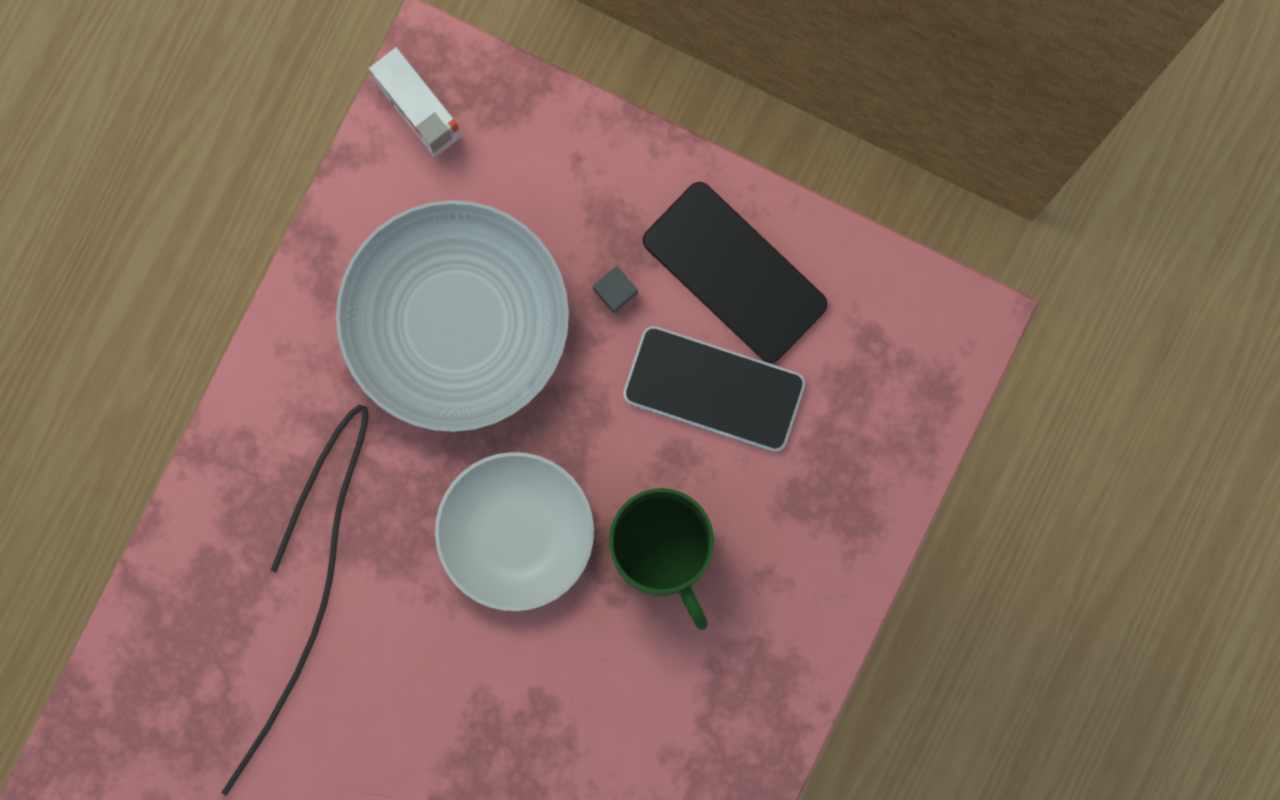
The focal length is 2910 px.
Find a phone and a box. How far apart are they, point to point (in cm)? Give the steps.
Phone: pixel (735, 272), depth ≈ 243.1 cm
Box: pixel (415, 102), depth ≈ 238.9 cm
Gap across the image ≈ 29.8 cm
Depth gap = 243.1 − 238.9 = 4.2 cm
Distance = √(gap across the image² + depth gap²) = √(29.8² + 4.2²) = 30.1 cm
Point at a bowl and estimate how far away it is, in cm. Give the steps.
Pixel: (514, 531)
Opposite edges: (435, 531), (593, 531)
Apparent span = 593 − 435 = 158 px
Real span ≈ 13.0 cm
Distance = focal length × real span / apparent span = 2910 × 13.0 / 158 = 239.4 cm
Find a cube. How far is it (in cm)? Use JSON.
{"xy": [615, 289], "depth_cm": 241.1}
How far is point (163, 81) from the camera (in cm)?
332.5
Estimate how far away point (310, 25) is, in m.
3.330
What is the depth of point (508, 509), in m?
2.417
